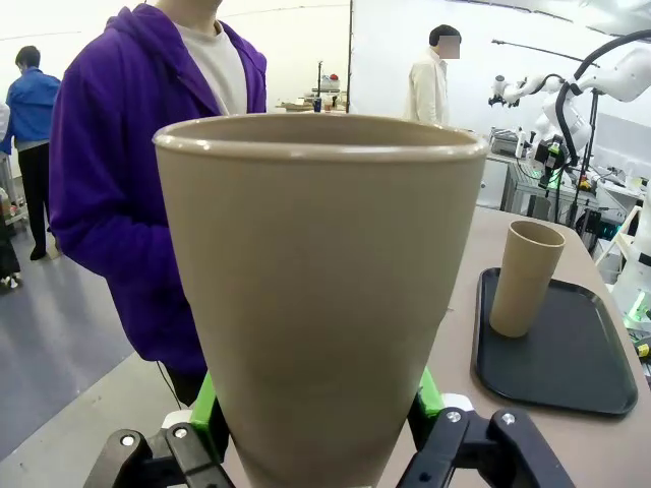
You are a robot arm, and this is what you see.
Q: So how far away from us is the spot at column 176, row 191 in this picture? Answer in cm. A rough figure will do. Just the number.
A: 6
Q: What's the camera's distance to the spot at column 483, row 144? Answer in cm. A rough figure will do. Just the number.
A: 6
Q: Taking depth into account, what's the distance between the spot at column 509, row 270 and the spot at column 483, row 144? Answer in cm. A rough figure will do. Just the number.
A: 46
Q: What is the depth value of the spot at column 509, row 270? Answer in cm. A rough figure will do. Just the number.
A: 46
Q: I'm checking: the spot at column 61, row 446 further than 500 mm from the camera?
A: yes
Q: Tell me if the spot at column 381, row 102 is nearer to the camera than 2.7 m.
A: no
